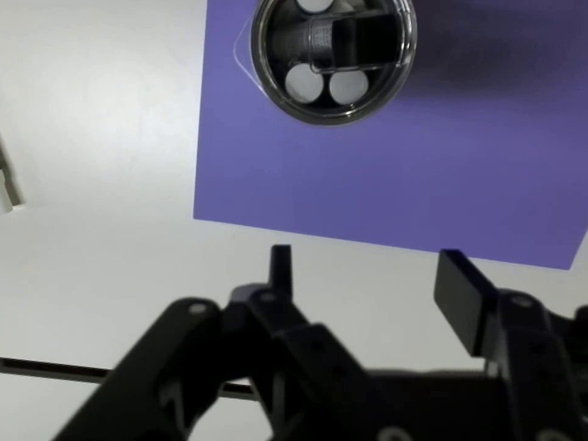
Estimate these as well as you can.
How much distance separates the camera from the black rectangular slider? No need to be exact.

9 inches

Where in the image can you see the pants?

I can't see the pants here.

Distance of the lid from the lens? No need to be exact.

10 inches

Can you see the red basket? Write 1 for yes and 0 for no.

0

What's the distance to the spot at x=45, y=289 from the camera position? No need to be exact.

16 inches

